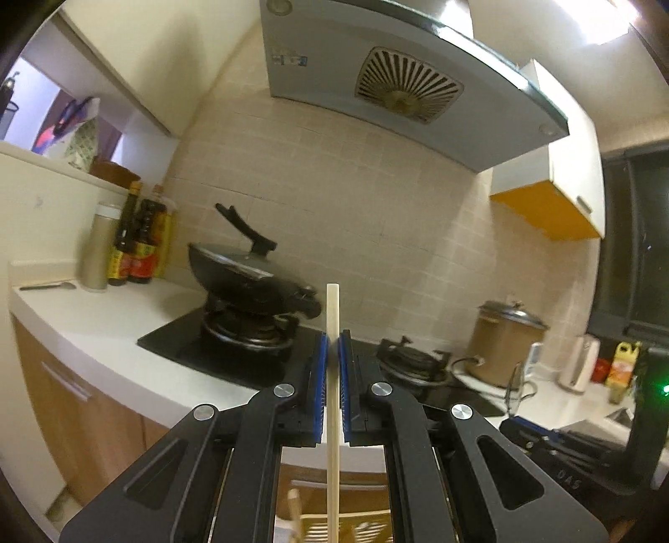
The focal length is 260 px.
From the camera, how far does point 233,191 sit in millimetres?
813

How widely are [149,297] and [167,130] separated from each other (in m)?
0.594

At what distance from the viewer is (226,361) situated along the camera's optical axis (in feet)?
1.286

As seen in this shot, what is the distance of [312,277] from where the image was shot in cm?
87.2

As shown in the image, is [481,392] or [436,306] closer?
[481,392]

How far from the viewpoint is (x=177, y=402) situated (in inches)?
9.47

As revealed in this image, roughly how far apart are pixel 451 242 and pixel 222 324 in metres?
0.853

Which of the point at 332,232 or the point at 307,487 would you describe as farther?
the point at 332,232

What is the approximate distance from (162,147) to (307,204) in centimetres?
62.6

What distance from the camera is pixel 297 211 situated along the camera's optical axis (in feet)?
2.786

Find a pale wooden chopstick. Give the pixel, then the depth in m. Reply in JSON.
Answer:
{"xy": [333, 376], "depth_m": 0.126}

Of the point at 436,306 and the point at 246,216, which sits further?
the point at 436,306

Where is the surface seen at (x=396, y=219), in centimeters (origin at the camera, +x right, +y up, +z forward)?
(22.6, 21.1, 89.5)

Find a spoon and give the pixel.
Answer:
(46, 286)

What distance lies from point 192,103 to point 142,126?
213mm

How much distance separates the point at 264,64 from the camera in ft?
2.550

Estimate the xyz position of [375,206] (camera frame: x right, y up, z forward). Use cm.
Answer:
(14.6, 25.2, 88.2)

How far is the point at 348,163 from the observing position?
859 mm

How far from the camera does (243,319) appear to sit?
1.729 ft

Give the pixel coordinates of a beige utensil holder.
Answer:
[318,529]

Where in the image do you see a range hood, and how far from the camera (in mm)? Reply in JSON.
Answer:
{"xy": [397, 84], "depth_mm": 593}
